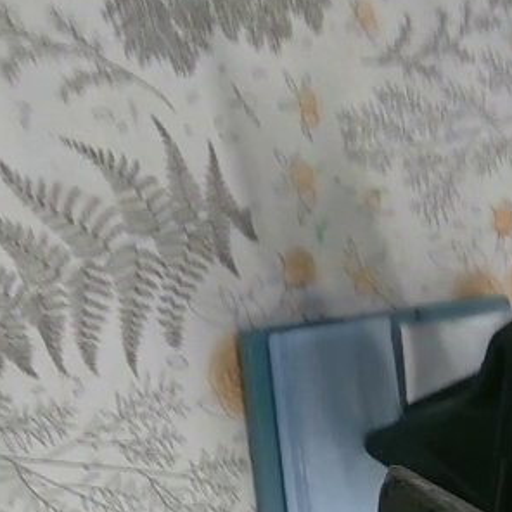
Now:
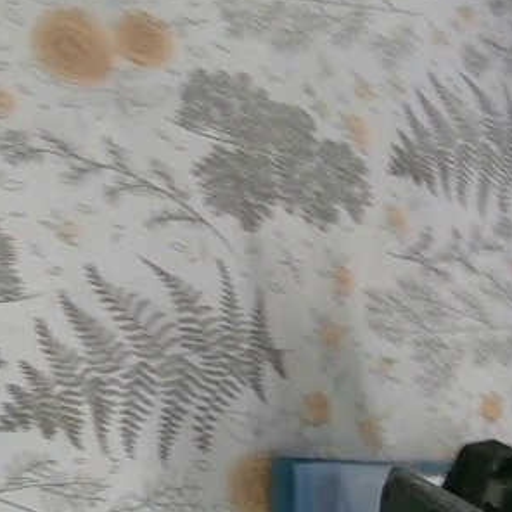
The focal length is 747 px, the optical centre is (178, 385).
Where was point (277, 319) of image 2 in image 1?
[236, 173]
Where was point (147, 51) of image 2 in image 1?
out of view
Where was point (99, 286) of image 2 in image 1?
[16, 184]
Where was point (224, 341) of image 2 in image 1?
[177, 215]
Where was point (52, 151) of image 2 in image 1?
out of view
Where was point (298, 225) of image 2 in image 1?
[244, 51]
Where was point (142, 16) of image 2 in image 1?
out of view
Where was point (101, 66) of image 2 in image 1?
out of view
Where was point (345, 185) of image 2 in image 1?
out of view
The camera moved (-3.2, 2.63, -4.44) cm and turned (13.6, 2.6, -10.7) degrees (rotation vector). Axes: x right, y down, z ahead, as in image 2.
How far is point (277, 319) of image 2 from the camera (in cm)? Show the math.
Same point in image 1: (236, 173)
Lens distortion: small
Corrected for the turn = (236, 173) rotated by (-13.6, -2.6, 10.7) degrees = (221, 366)
Shift in x = 221 - 277 = -56 px
Pixels from centre = 221 - 178 = 43 px
Depth = (focal length * move right - pixels from centre * move ahead) / shift = (747 * (-3.2) - 43 * (-4.44)) / (-56) = (-2390.4 - (-190.92)) / (-56) = -2199.48 / (-56) = 39.3 cm
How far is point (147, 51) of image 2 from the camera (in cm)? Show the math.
Same point in image 1: out of view, so can't triangulate
Estimated depth ~ 38.2 cm
